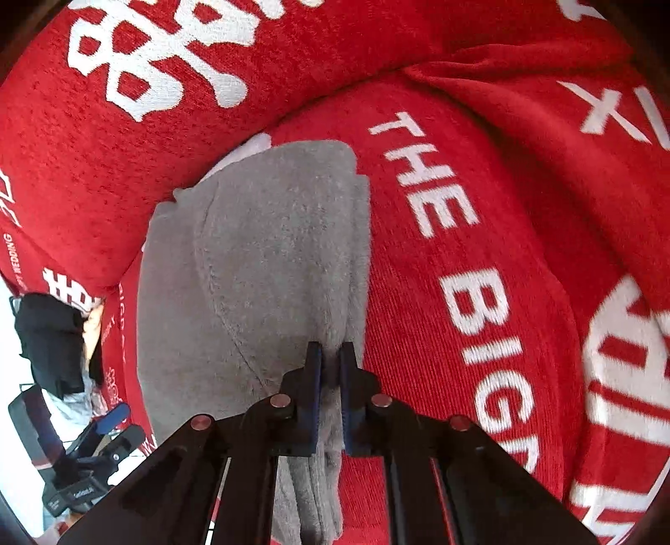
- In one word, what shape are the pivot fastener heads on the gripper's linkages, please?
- Round
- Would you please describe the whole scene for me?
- A dark gripper reaches over a folded grey cloth lying on red fabric with white lettering and symbols. At the left edge there is a bright area with some dark items, including what looks like another gripper-like device.
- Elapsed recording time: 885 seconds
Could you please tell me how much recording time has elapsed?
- The elapsed recording time is 885 seconds.
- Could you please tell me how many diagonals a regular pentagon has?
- A regular pentagon has five diagonals.
- Would you say pixel (405, 75) is behind pixel (292, 288), depth-wise, from the camera's view? Reply YES or NO.
- YES
- Depth reading at the red sofa cover at (482, 176)?
- 4.9 inches
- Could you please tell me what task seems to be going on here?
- A gripper seems to be grasping or handling a piece of folded cloth.
